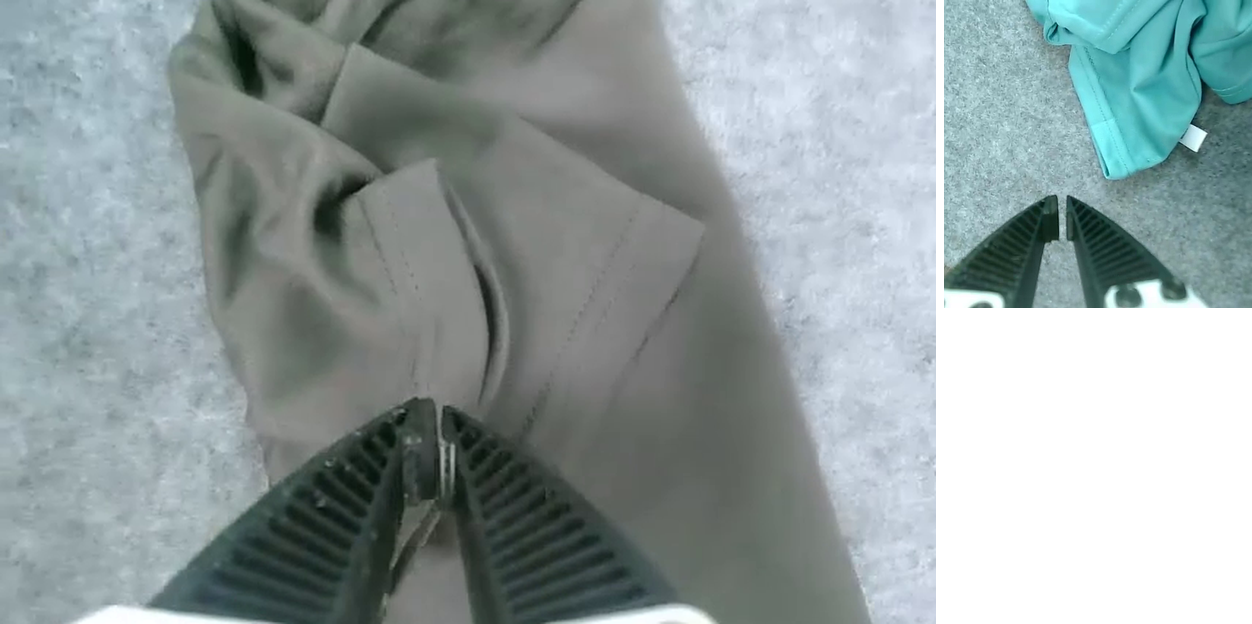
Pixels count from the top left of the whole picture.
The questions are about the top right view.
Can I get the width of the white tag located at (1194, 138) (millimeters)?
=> 12mm
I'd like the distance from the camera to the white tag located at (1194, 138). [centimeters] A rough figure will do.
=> 18cm
